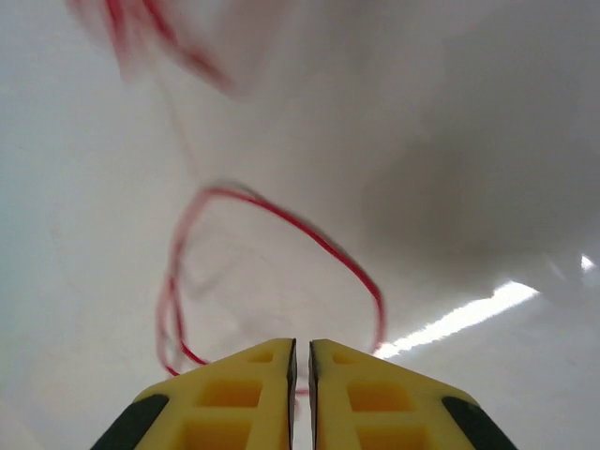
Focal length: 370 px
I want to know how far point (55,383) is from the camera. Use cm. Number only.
24.4

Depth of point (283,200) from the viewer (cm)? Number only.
11.4

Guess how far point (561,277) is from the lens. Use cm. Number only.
8.8

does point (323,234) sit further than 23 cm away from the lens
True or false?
False

